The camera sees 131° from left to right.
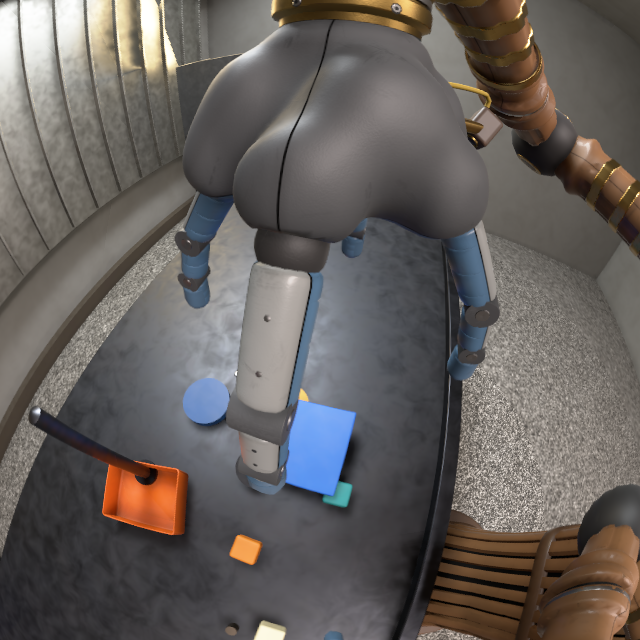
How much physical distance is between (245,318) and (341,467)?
0.496m

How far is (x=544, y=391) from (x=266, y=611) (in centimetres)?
212.6

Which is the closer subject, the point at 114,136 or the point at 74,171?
the point at 74,171

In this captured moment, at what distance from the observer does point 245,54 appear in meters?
0.062

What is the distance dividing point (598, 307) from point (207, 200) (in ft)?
13.098

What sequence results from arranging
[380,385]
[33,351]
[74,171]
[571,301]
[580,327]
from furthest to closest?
[571,301] > [580,327] > [33,351] > [74,171] > [380,385]

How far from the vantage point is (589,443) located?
1232 millimetres

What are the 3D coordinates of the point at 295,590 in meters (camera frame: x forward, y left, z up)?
(0.353, 0.047, -0.513)

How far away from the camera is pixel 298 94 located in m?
0.061

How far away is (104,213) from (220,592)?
2.655 m

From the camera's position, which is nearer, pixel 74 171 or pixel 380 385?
pixel 380 385

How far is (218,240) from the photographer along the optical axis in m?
1.013

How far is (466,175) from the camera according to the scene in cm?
6.6

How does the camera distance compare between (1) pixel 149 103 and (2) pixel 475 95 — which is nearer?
(1) pixel 149 103

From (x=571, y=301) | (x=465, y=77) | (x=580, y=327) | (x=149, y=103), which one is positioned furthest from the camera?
(x=571, y=301)

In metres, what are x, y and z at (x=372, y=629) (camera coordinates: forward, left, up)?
(0.292, -0.101, -0.597)

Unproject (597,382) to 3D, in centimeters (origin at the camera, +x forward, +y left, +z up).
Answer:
(155.4, -244.9, -55.2)

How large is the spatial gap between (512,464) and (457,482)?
0.408 m

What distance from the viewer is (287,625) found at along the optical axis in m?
0.298

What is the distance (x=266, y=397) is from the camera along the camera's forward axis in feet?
0.283

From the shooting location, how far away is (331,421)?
1.787 feet

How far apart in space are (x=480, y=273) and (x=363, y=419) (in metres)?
0.539

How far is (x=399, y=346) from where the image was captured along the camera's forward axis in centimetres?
73.1
